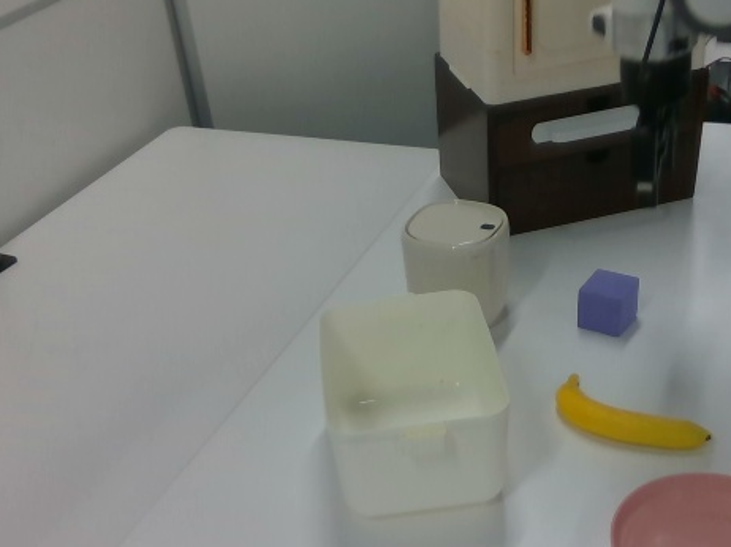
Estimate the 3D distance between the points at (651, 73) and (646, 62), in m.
0.020
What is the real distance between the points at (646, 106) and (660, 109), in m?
0.015
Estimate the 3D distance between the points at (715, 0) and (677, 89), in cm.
18.1
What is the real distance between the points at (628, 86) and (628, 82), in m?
0.004
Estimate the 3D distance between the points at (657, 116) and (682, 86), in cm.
3.9
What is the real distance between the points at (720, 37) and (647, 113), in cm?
15.8
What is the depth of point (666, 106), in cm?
103.3
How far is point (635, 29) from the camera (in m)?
0.983
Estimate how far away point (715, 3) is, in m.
0.848
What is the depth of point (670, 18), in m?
0.966
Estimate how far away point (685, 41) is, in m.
0.989
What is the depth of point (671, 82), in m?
1.017
